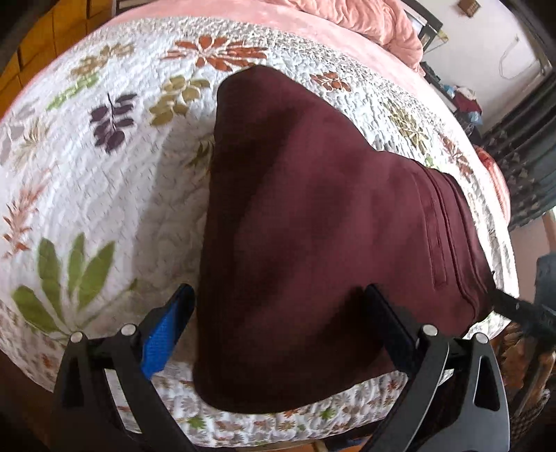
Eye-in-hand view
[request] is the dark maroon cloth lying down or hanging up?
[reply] lying down
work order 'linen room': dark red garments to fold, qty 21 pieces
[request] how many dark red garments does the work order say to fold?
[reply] the work order says to fold 21 pieces.
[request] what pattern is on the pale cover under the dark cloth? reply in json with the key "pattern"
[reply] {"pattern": "leaves and flowers"}
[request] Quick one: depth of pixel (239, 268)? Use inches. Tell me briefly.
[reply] In camera coordinates, pixel (239, 268) has a depth of 3.5 in.
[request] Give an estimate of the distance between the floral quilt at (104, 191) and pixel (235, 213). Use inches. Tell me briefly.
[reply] The vector from the floral quilt at (104, 191) to pixel (235, 213) has a length of 4.7 in.
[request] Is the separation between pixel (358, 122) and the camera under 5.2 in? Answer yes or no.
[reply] No
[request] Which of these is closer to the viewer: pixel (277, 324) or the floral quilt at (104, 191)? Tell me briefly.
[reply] Of pixel (277, 324) and the floral quilt at (104, 191), the lower depth value goes to pixel (277, 324).
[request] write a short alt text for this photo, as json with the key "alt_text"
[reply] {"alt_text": "a dark maroon piece of fabric lying on a patterned bed cover, with dark gripper parts at the bottom edge"}
